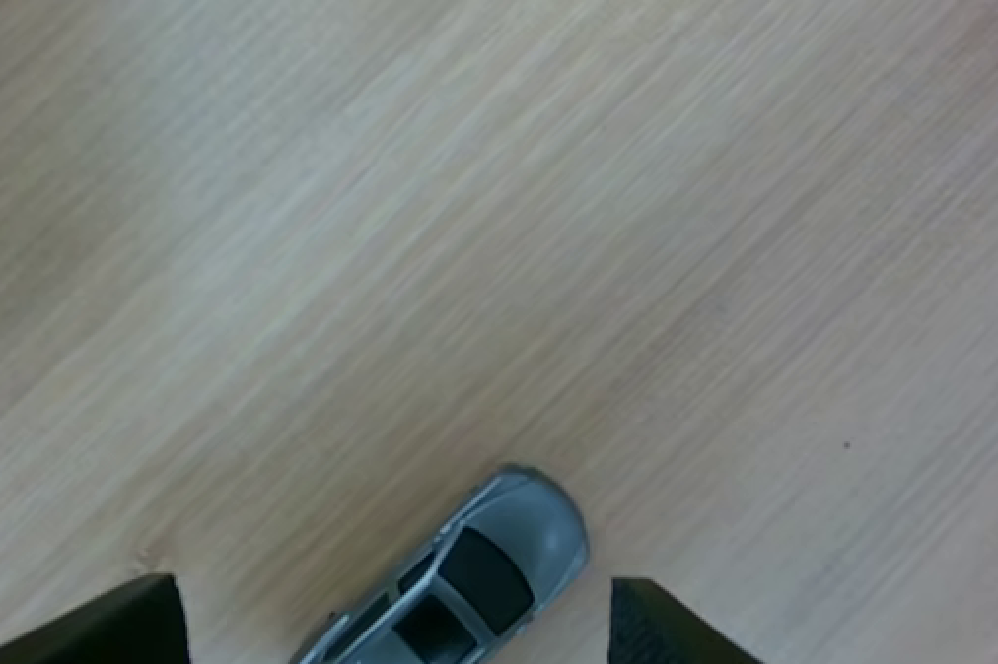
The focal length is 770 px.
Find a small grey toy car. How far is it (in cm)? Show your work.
Pixel: (434, 615)
Endpoints: (398, 568), (484, 660)
Size in the image = √((484 − 398)² + (660 − 568)²) = 126 px
Physical size ≈ 2.3 cm
Distance = focal length × physical size ÷ size in the image = 770 × 2.3 ÷ 126 = 14.1 cm
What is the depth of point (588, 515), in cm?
16.6
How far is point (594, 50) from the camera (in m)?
0.17
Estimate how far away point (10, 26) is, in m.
0.16
